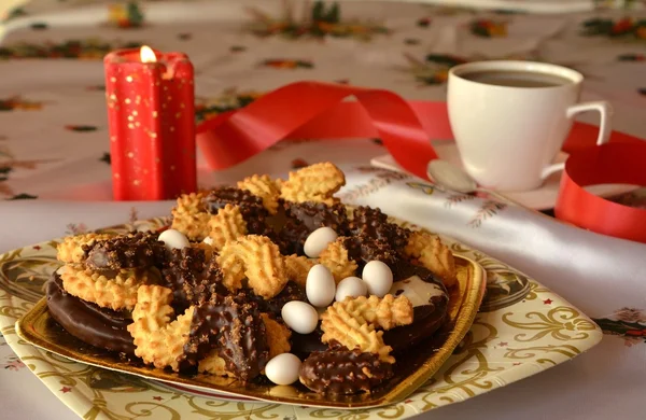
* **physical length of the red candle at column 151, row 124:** 0.096 meters
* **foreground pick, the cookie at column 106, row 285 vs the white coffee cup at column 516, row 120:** The cookie
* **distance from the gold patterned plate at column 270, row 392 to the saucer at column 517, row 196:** 0.288 meters
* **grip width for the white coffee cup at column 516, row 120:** 0.082 meters
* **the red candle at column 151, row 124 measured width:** 0.053 meters
